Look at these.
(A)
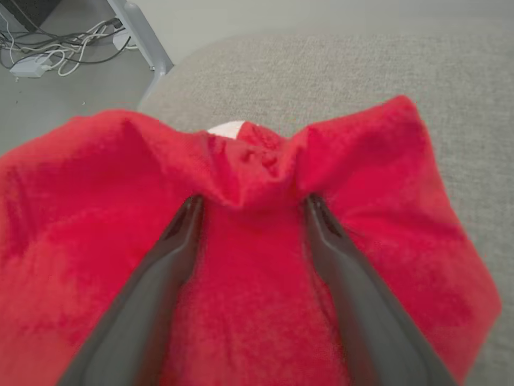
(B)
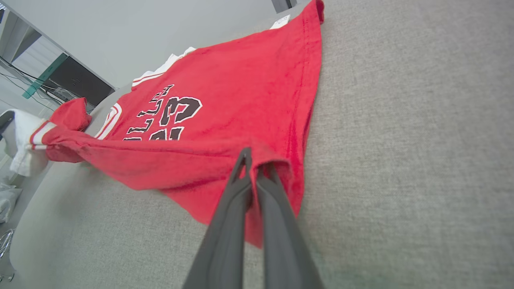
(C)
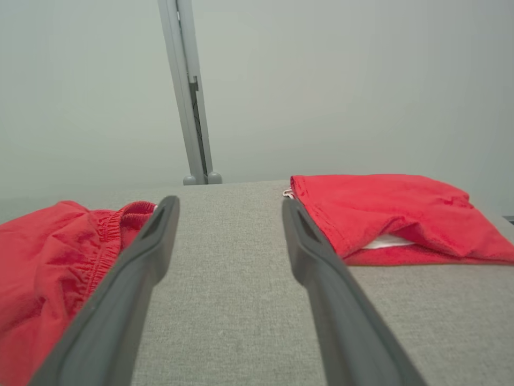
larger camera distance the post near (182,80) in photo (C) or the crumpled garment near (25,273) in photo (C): The post
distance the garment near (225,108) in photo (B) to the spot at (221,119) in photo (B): 17mm
